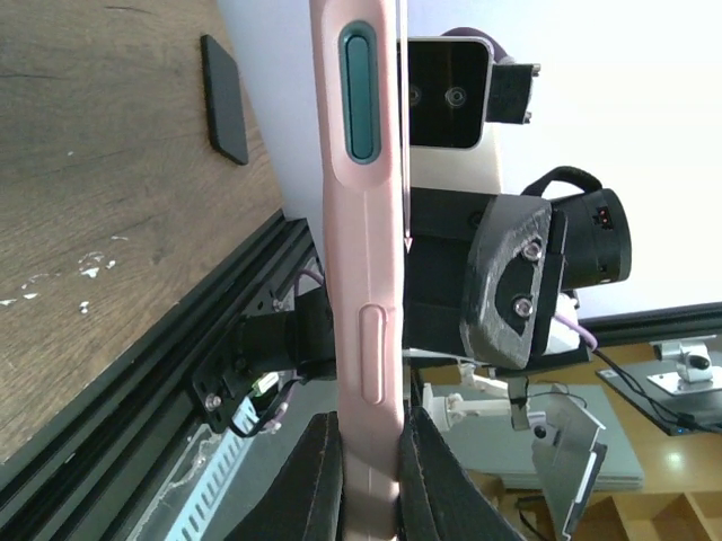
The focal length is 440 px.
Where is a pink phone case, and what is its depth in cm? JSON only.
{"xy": [362, 194], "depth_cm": 7.2}
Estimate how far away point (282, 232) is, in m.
0.670
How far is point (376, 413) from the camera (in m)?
0.080
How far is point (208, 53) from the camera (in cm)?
51.2
